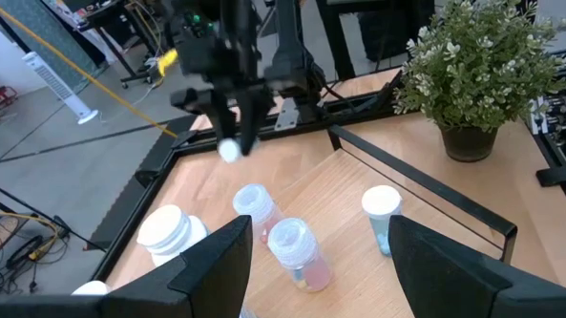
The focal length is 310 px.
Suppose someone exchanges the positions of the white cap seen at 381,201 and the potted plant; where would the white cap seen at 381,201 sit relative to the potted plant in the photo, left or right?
right

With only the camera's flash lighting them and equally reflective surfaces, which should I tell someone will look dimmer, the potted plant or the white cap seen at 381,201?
the potted plant

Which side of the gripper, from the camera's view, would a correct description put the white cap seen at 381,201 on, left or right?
right

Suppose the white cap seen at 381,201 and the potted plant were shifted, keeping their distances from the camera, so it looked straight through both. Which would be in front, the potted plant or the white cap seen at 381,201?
the white cap

